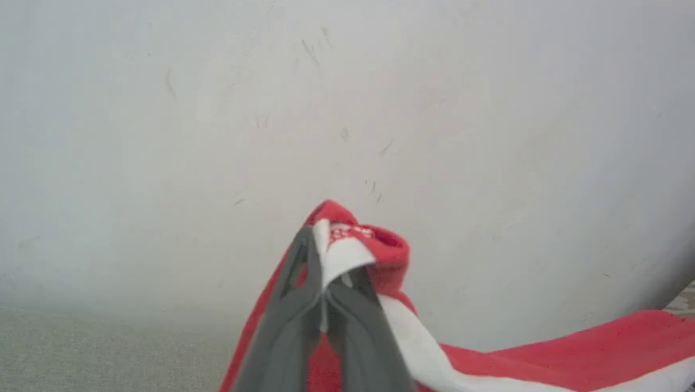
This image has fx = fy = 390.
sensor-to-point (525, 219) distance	0.685 m
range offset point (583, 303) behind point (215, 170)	0.478 m
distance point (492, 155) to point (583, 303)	0.568 m
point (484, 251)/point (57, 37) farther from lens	point (484, 251)
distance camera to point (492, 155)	0.580 m
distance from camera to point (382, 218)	0.569 m
